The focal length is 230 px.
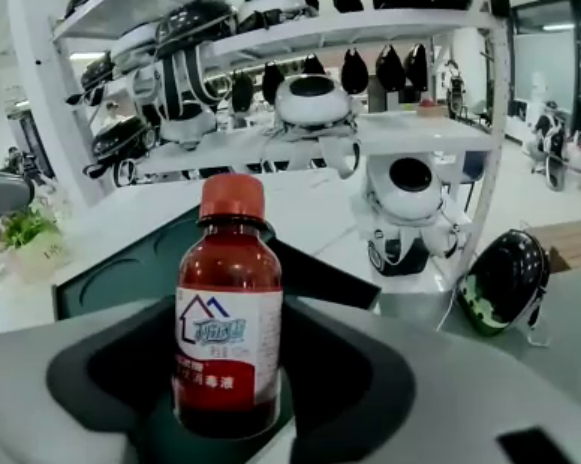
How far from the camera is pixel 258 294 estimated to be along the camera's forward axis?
0.323 ft

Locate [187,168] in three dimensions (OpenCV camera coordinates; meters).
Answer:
(-0.460, -0.285, 0.927)

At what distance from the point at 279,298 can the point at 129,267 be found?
21.4 centimetres

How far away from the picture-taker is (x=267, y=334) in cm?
10.1

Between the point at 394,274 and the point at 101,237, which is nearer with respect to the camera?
the point at 101,237

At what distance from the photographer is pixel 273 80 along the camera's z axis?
113.9 cm

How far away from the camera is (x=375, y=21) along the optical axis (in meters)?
0.53

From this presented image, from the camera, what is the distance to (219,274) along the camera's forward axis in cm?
9.4

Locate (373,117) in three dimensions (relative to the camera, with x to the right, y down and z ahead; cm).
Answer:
(46.2, -57.6, 111.1)

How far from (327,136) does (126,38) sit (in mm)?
956

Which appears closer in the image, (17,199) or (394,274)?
(17,199)

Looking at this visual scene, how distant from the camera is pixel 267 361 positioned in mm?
101

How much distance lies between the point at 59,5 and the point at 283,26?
4.556 ft

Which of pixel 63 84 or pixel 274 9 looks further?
pixel 63 84

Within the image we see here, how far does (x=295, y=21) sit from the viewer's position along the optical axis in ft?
1.78

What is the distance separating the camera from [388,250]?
1.02 meters

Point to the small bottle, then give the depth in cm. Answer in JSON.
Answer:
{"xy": [228, 319], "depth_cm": 9.1}

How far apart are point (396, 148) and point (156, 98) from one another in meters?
0.93
